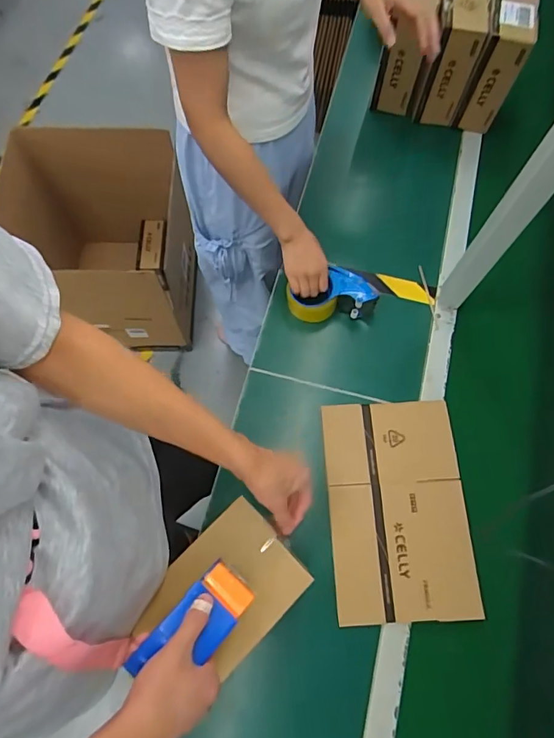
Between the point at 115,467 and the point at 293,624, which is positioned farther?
the point at 293,624

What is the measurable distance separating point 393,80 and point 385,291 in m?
0.473

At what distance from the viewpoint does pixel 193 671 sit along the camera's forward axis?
43.8 cm

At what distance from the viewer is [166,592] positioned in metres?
0.581

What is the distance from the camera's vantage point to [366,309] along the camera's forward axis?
32.43 inches

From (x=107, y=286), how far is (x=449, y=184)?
893 millimetres

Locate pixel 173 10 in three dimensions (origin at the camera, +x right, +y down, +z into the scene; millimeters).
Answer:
(-115, -400, 511)

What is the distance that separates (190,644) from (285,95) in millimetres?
808

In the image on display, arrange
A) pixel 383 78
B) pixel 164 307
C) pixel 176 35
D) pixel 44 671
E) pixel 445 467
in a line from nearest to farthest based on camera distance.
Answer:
pixel 44 671
pixel 176 35
pixel 445 467
pixel 383 78
pixel 164 307

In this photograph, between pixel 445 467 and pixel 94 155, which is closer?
pixel 445 467

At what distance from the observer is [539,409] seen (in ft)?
2.990

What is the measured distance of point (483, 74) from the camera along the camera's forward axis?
35.61 inches

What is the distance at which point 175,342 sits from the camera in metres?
1.551

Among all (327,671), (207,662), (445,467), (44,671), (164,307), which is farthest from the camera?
(164,307)

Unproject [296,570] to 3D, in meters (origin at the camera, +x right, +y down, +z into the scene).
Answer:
(0.024, 0.252, 0.574)

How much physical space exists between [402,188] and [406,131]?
128 mm

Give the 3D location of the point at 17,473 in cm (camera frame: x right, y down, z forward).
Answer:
(-17.6, 7.1, 31.3)

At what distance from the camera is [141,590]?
19.35 inches

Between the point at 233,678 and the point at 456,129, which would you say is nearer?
the point at 233,678

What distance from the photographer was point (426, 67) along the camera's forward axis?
3.017ft

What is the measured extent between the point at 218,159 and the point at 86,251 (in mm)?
1422

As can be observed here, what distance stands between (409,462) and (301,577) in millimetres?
288

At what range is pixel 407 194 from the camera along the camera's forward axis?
44.78 inches
